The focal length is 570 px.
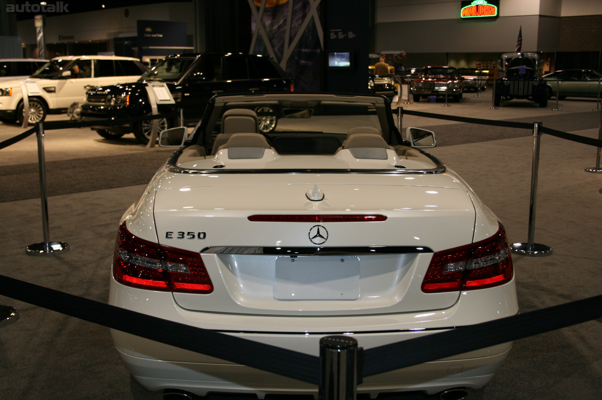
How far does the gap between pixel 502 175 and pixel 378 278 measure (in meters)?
7.00

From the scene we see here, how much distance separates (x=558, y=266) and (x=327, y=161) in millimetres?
2843

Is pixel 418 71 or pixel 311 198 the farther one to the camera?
pixel 418 71

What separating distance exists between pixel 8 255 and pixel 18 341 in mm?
1818

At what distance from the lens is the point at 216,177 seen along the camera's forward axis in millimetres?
2502

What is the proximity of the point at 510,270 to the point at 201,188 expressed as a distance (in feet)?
4.33

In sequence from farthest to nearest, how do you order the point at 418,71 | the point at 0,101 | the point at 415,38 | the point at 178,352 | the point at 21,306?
the point at 415,38 > the point at 418,71 > the point at 0,101 > the point at 21,306 > the point at 178,352

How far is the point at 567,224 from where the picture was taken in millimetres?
5965

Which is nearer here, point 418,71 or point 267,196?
point 267,196

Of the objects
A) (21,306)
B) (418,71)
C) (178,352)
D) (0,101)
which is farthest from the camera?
(418,71)

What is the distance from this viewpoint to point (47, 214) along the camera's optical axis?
5.10m

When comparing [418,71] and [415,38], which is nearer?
[418,71]

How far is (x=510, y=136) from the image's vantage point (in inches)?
523

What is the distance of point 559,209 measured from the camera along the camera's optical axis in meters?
6.58

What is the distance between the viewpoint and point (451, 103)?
23.1m

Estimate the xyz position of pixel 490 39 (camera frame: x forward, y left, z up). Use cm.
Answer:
(3897, -1305, 1102)

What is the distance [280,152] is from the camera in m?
3.44

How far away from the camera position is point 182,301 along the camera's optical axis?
2.14 metres

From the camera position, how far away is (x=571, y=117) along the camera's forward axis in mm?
17578

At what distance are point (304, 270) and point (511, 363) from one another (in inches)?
64.9

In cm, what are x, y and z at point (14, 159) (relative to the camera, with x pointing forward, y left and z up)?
(1024, 518, 73)

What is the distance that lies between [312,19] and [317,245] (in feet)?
55.7

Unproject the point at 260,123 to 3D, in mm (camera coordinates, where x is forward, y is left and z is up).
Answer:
(12398, 887, 1669)
